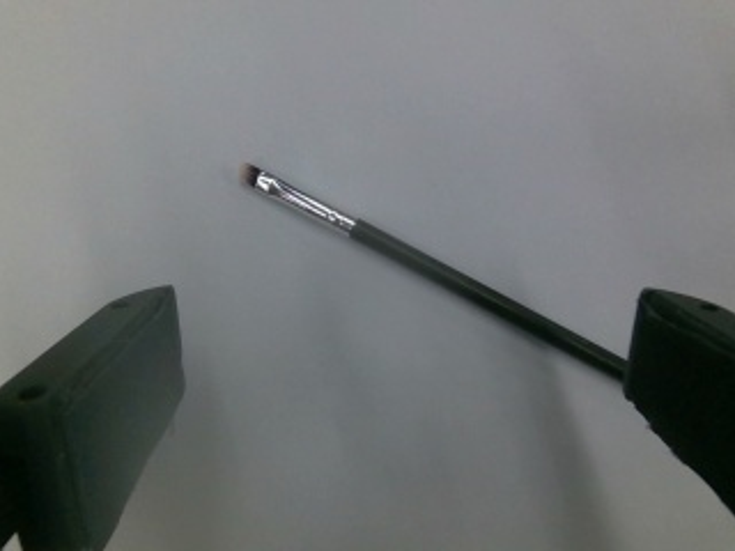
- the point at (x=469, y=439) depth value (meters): 0.135
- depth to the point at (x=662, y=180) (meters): 0.141
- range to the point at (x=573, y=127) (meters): 0.144
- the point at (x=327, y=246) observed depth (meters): 0.142
